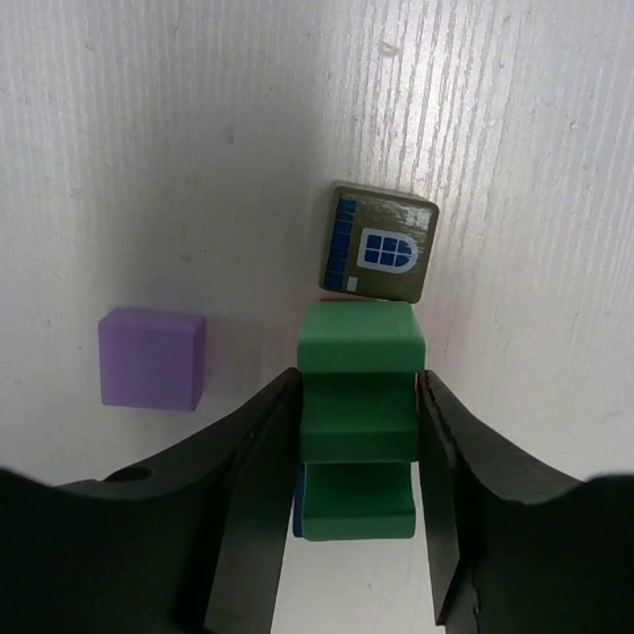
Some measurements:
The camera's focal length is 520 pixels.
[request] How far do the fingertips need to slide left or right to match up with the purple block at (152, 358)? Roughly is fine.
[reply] From here, 7 centimeters left.
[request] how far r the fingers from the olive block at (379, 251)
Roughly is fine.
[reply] 4 centimeters.
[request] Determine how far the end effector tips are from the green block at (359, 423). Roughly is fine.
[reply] I'd put it at 2 centimeters.
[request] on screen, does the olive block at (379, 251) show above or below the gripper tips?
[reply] The olive block at (379, 251) appears above the gripper tips in the photo.
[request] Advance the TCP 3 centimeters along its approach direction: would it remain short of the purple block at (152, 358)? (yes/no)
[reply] no
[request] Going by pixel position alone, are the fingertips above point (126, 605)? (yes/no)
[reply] Yes.
